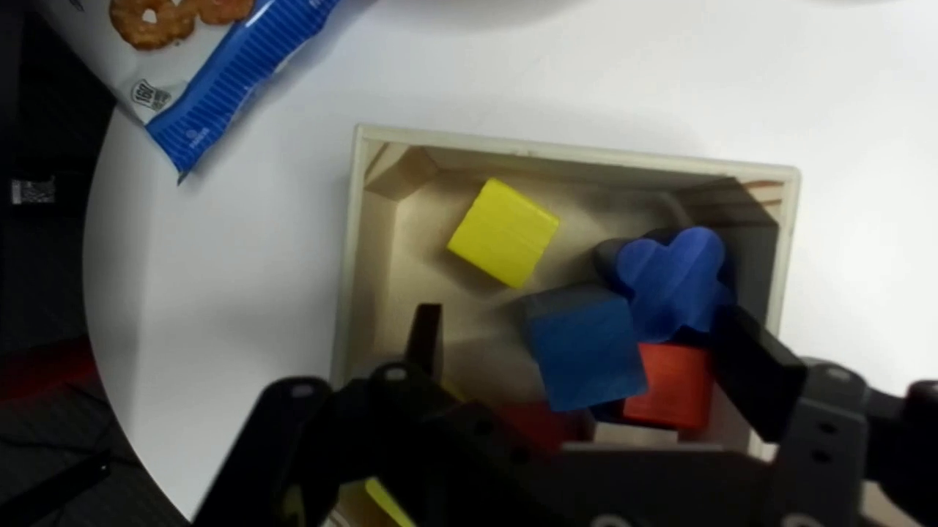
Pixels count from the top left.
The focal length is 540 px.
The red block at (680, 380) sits 7.2 inches from the camera.
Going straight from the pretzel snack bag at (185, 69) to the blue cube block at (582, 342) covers 6.9 inches.
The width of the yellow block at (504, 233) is 1.2 inches.
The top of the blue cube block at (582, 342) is 2.5 inches above the work surface.
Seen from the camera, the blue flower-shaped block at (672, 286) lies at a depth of 6.9 inches.
